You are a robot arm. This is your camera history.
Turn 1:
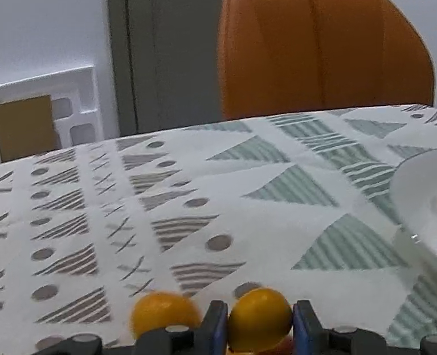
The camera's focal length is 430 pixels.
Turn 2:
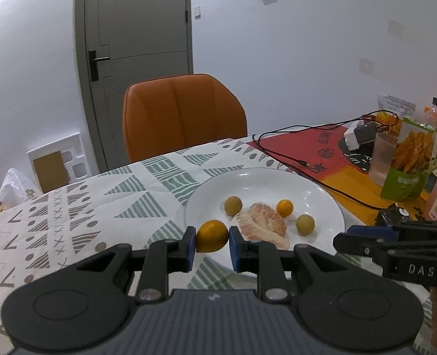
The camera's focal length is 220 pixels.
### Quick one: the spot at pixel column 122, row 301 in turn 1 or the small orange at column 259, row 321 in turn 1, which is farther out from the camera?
The spot at pixel column 122, row 301 in turn 1

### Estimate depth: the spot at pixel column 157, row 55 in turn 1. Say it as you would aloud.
Sixty-three inches

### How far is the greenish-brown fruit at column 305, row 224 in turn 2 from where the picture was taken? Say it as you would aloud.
Ten inches

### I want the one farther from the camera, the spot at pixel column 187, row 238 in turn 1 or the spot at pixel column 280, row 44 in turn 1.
The spot at pixel column 280, row 44 in turn 1

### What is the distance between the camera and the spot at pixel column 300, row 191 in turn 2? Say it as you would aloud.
Twelve inches

